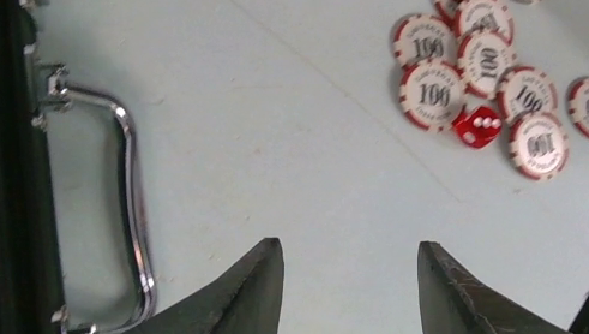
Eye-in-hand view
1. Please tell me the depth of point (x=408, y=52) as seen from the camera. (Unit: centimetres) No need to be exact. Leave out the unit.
28
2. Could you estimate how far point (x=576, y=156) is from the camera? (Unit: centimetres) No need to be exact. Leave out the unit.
29
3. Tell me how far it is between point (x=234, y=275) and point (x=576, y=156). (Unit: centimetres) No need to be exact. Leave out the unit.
26
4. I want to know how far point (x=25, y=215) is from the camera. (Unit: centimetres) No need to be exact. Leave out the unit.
20
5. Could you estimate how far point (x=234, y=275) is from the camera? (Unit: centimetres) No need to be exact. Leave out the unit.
12
